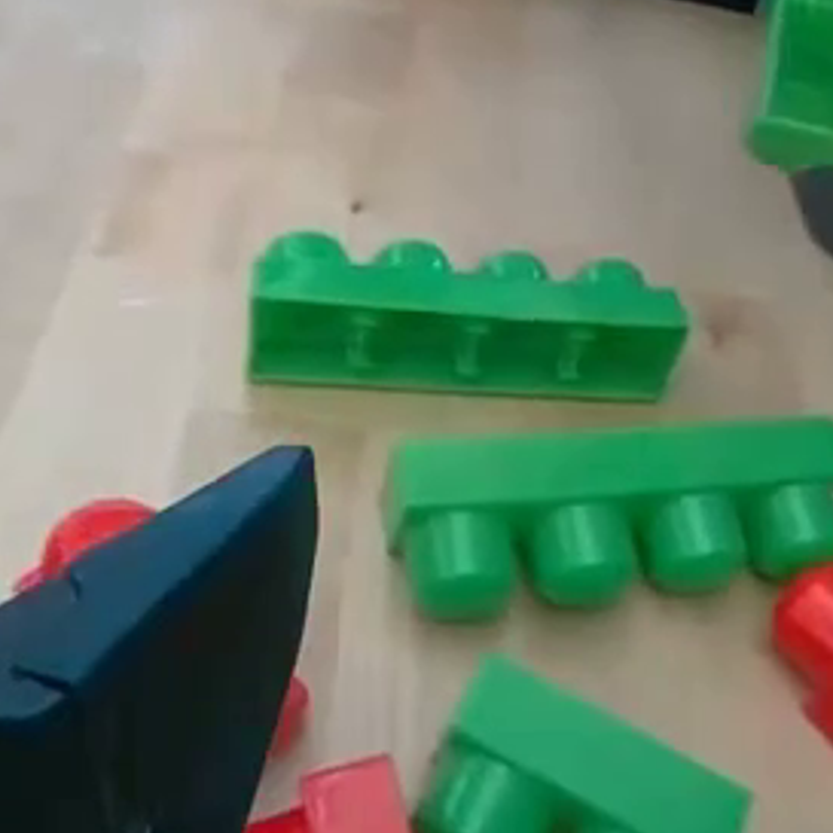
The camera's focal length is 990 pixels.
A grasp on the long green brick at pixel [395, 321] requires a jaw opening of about 3.6 cm.
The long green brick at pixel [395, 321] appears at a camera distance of 27.7 cm.
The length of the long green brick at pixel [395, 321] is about 12.4 cm.
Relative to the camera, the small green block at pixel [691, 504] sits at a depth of 25.8 cm.
